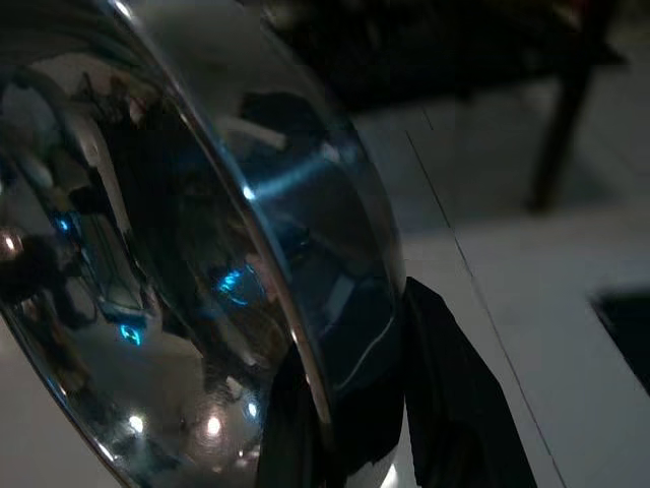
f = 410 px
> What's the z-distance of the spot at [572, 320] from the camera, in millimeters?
832 mm
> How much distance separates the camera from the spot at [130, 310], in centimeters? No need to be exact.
18 cm
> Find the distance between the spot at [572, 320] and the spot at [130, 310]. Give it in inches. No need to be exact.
35 in
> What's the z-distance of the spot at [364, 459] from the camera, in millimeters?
72 mm
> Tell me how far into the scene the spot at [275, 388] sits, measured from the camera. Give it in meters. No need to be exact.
0.07 m
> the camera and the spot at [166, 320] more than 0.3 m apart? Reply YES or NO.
NO
